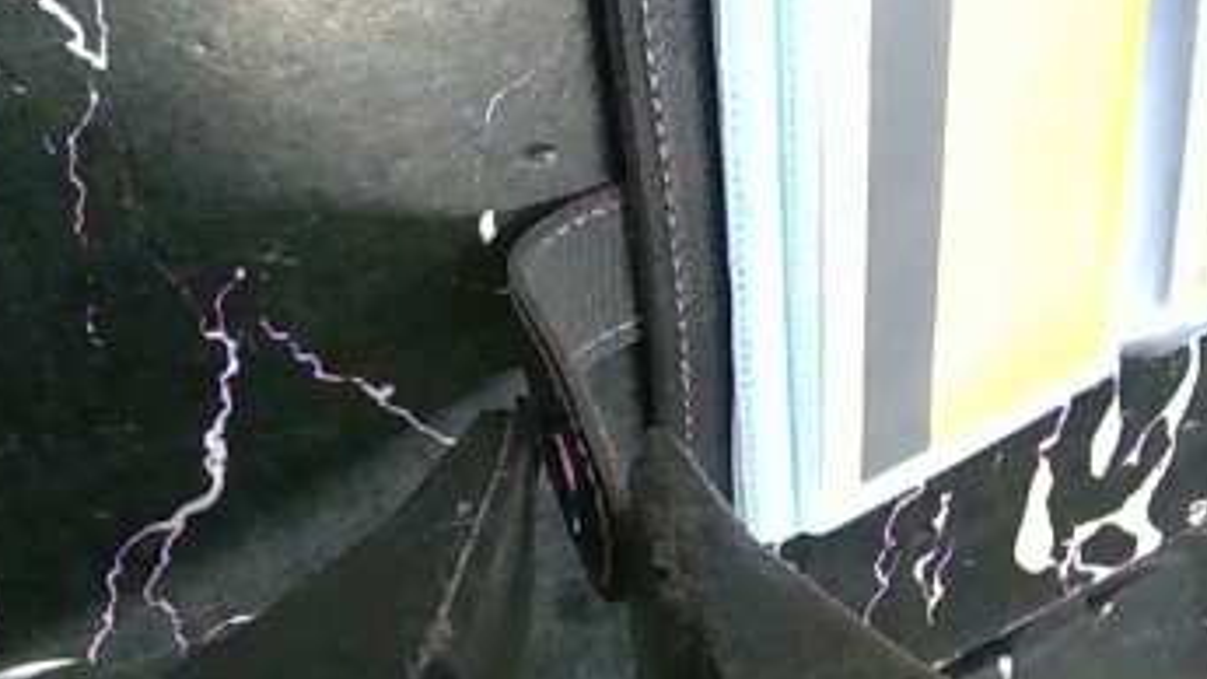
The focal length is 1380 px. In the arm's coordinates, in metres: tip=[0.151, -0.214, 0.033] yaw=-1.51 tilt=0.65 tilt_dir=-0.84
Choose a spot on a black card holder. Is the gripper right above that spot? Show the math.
Black card holder: at (624, 274)
Where the gripper would land: (577, 450)
Offset right in the picture: about 0.017 m
Offset up in the picture: about 0.009 m
Picture right, in the arm's axes = (cos(yaw), sin(yaw)) = (cos(-1.51), sin(-1.51)) = (0.061, -0.998)
Picture up, in the arm's axes = (-sin(yaw), cos(yaw)) = (0.998, 0.061)
Move = offset right * picture right + offset up * picture up = 0.017 * (0.061, -0.998) + 0.009 * (0.998, 0.061) = (0.010, -0.016) m
Goal = tip + move = (0.151, -0.214) + (0.010, -0.016) = (0.161, -0.230) m
Length of the move = sqrt(0.010^2 + (-0.016)^2) = 0.019 m
Lined up (within 0.02 m)? 0.019 < 0.02, so yes
